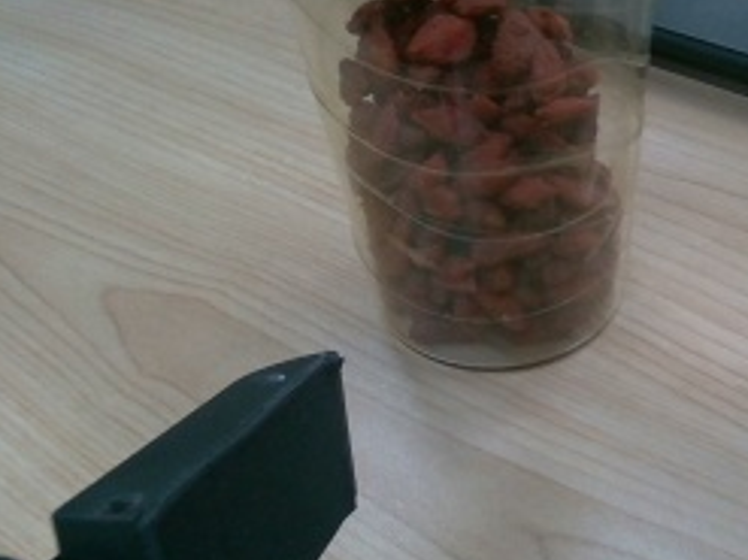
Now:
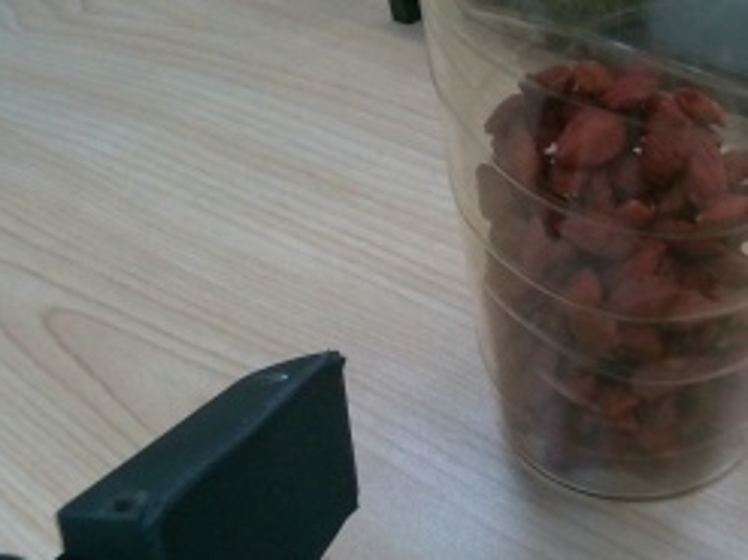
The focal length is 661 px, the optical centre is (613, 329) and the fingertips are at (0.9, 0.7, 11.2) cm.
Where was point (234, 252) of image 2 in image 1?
[149, 167]
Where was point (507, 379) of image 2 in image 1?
[376, 259]
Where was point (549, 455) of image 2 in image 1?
[416, 329]
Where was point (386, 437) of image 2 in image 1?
[276, 320]
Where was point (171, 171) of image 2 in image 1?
[94, 96]
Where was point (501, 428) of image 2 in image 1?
[380, 313]
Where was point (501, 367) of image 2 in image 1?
[370, 247]
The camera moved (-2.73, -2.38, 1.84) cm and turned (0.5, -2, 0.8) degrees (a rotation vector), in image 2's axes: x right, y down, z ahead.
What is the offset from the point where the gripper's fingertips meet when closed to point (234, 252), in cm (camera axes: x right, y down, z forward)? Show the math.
Match in image 1: (149, 167)
Lens distortion: small
Corrected for the turn = (149, 167) rotated by (-0.5, 2, -0.8) degrees = (181, 183)
Shift in y = 183 − 252 = -69 px
Pixels from centre = 183 − 329 = -146 px
Depth = (focal length × move down − pixels from centre × move ahead) / shift = (661 × (-2.38) − (-146) × 1.84) / (-69) = (-1573.18 − (-268.64)) / (-69) = -1304.54 / (-69) = 18.9 cm
Right of the camera = (x − centre x) × depth / focal length = (234 − 613) × 18.9 / 661 = -10.8 cm
Down from the camera = (y − centre y) × depth / focal length = (252 − 329) × 18.9 / 661 = -2.2 cm
From the fingertips = (right, down, depth) − fingertips = (-10.8, -2.2, 18.9) − (0.9, 0.7, 11.2) = (-11.7, -2.9, 7.7) cm
If I closed now, would that point be between the fingertips? no
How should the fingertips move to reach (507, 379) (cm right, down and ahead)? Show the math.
Match in image 1: (376, 259)
Lens distortion: small
Corrected for the turn = (376, 259) rotated by (-0.5, 2, -0.8) degrees = (401, 269)
Shift in y = 269 − 379 = -110 px
Pixels from centre = 269 − 329 = -60 px
Depth = (focal length × move down − pixels from centre × move ahead) / shift = (661 × (-2.38) − (-60) × 1.84) / (-110) = (-1573.18 − (-110.4)) / (-110) = -1462.78 / (-110) = 13.3 cm
Right of the camera = (x − centre x) × depth / focal length = (507 − 613) × 13.3 / 661 = -2.1 cm
Down from the camera = (y − centre y) × depth / focal length = (379 − 329) × 13.3 / 661 = 1.0 cm
From the fingertips = (right, down, depth) − fingertips = (-2.1, 1.0, 13.3) − (0.9, 0.7, 11.2) = (-3.0, 0.3, 2.1) cm
If I closed now, would that point be between the fingertips? no
